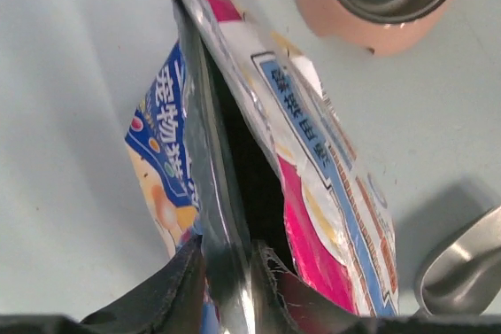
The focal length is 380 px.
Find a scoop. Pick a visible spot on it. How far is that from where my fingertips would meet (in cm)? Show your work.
Where the fingertips would meet: pixel (223, 245), depth ≈ 14.9 cm
Scoop: pixel (471, 263), depth ≈ 42.7 cm
Forward = object depth - fingertip depth = 42.7 - 14.9 = 27.8 cm
Right of the fingertips ≈ 27.5 cm
Down from the fingertips ≈ 5.4 cm
Straight-line distance = √(forward² + right² + down²) = √(27.8² + 27.5² + 5.4²) = 39.5 cm
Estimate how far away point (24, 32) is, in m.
0.405
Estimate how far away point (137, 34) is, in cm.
40.4
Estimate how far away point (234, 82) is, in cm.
12.0
